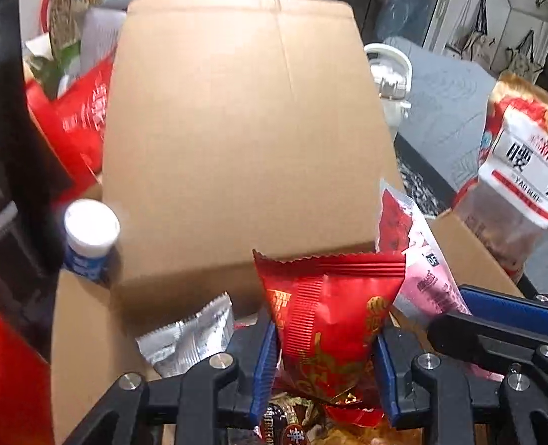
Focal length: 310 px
Prompt: What's the distance between the spot at <394, 64> and the spot at <189, 105> in inches? Round it.
Response: 15

Prompt: What's the distance between the spot at <105, 304> and the spot at <166, 32> in inches? Round it.
Response: 8

Prompt: What's the distance between the spot at <463, 325> and the spot at <352, 281> in inches? Round it.
Response: 2

Prompt: Depth to the spot at <394, 64>, please. (in inches) Round it.
Response: 17

